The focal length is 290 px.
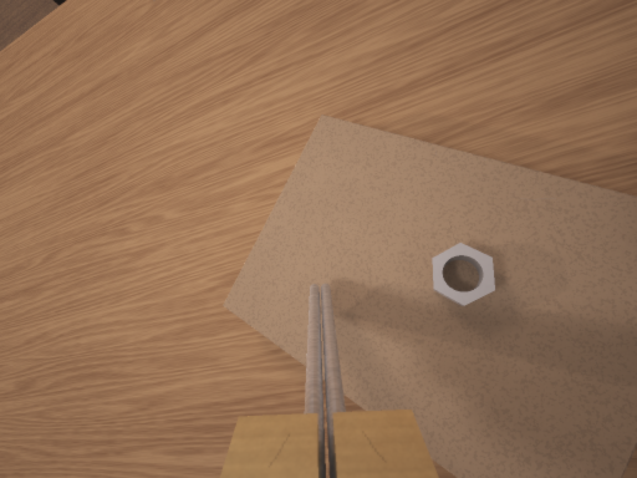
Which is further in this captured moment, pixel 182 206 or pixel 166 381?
pixel 182 206

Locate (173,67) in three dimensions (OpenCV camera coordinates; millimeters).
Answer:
(-125, -148, 250)

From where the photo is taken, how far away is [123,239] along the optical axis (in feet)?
0.732

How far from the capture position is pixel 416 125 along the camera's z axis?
6.17 inches

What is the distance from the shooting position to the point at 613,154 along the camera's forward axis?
0.399ft

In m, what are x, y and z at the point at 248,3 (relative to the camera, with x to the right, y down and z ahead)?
(-0.057, -0.190, 0.232)

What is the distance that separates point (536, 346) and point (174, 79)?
0.983 feet

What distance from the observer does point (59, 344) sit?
223mm

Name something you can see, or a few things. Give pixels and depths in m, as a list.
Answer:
- box (437, 356): 0.108 m
- nut (463, 255): 0.103 m

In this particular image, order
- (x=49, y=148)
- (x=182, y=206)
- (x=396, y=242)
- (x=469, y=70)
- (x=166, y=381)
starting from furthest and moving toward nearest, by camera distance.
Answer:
1. (x=49, y=148)
2. (x=182, y=206)
3. (x=166, y=381)
4. (x=469, y=70)
5. (x=396, y=242)

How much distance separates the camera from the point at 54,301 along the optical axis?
237 millimetres

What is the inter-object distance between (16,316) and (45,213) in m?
0.094

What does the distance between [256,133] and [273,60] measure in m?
0.058

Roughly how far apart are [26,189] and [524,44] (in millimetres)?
430

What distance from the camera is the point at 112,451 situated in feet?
0.596

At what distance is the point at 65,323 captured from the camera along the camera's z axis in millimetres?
226

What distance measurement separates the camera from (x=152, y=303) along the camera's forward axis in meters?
0.198

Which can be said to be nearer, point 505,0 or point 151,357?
point 505,0
